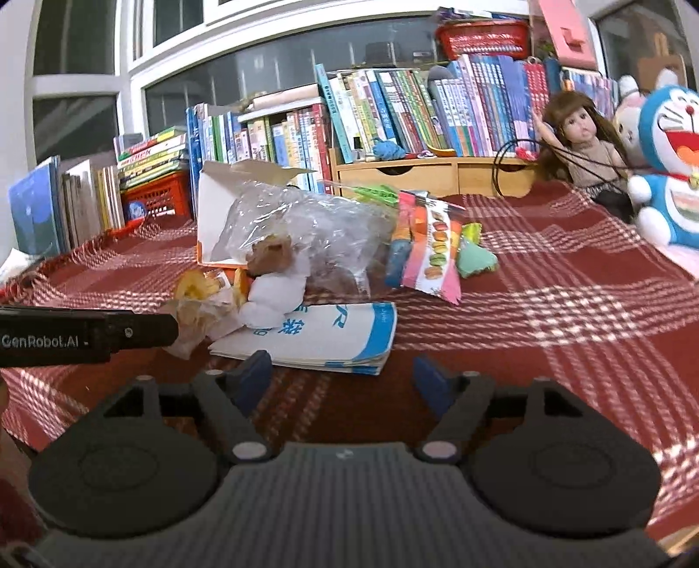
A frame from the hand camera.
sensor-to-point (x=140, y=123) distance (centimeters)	87.9
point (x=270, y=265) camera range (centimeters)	21.7
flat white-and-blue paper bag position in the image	(x=331, y=337)
